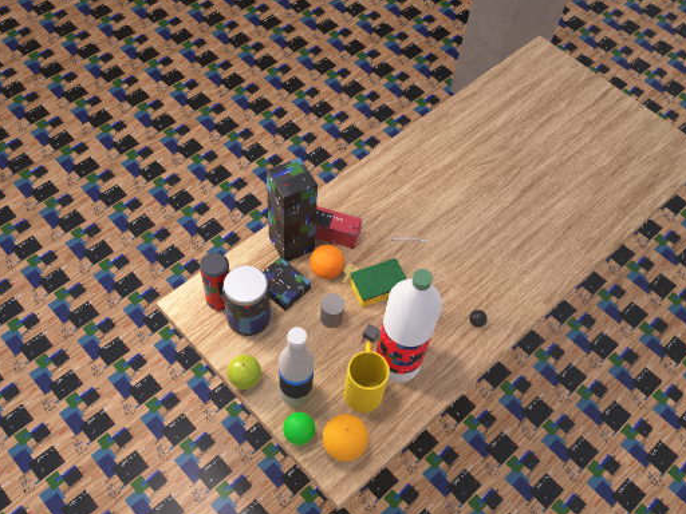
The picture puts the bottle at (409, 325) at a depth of 1.2 m.
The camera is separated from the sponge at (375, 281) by 1.4 m.
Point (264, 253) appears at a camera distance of 1.5 m.
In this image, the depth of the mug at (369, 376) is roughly 1.4 m.
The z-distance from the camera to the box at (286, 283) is 1.4 m.
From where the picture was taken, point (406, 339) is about 1.2 m away.
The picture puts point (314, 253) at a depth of 1.5 m.
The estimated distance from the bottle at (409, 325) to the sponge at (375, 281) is 0.3 m.
